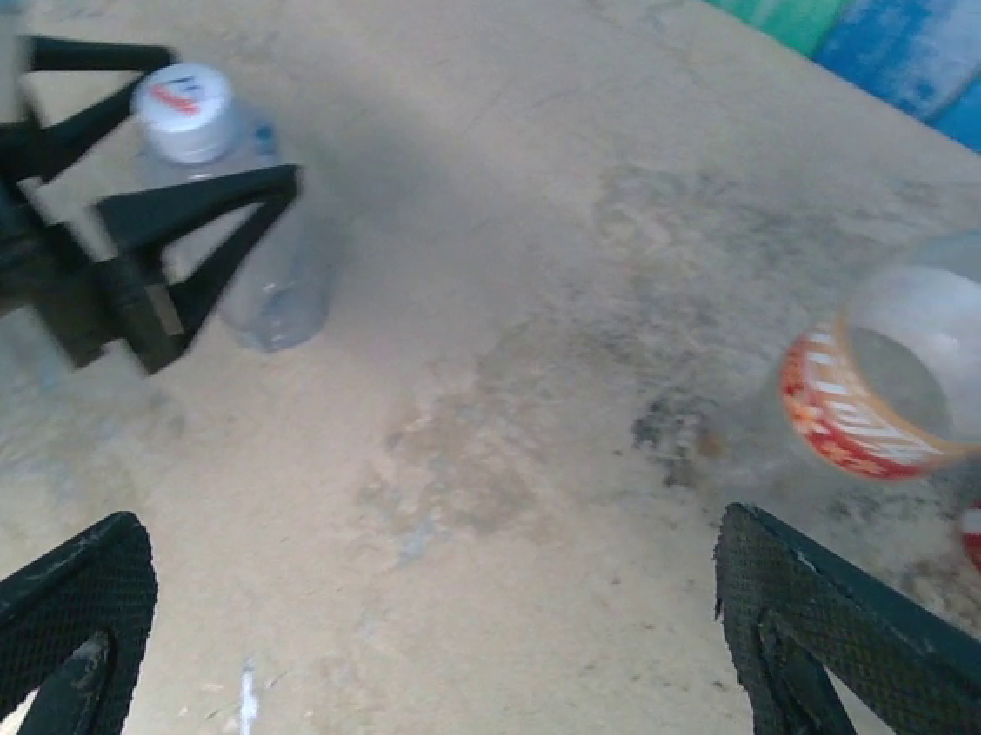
**Question:** Explaining to a person looking back at the camera: is the bottle at pixel (x=870, y=397) on their right or left relative to the white cap at pixel (x=186, y=108)?
**Answer:** left

**Question:** Tapping the white cap at pixel (x=186, y=108) on its left edge sends it which way, toward the centre or away from the centre of the image?
**Answer:** toward the centre

**Question:** Were the photo reflected across its vertical midline, where would the bottle at pixel (x=870, y=397) end up, left or right?
**Answer:** left

